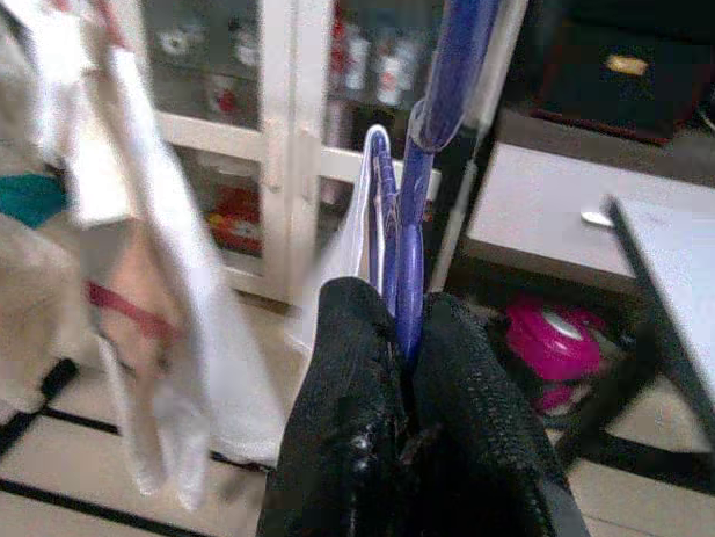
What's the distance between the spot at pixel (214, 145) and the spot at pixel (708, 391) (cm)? They're about 95.2 cm apart.
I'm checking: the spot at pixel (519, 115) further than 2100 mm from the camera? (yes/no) no
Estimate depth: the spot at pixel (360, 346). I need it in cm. 7.0 cm from the camera.
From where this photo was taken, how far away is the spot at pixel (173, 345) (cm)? It's 39.5 cm away.
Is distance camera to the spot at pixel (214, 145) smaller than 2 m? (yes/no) yes
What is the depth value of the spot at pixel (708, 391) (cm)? 23.4 cm, roughly.
